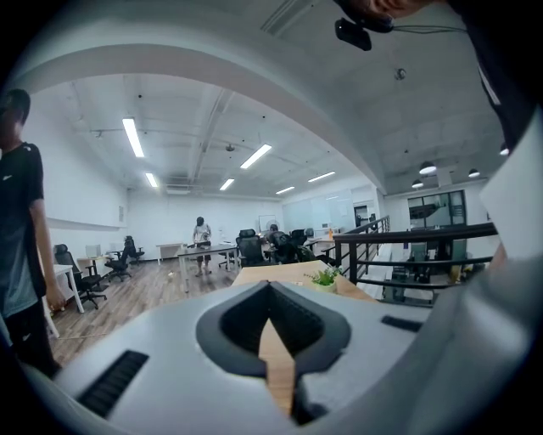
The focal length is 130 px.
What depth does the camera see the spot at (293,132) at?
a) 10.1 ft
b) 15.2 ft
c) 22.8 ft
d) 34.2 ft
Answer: a
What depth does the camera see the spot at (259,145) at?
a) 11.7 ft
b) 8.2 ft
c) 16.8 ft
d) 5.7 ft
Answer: a
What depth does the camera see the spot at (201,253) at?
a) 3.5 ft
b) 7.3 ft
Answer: b
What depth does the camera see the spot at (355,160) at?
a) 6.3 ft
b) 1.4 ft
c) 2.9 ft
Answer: a
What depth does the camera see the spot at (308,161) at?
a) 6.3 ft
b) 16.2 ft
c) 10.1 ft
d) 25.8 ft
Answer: b
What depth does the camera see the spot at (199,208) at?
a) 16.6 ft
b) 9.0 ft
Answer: a
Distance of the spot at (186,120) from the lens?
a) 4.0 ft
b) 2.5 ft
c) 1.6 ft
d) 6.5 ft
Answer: d
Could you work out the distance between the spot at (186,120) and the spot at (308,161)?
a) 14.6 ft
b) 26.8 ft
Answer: a
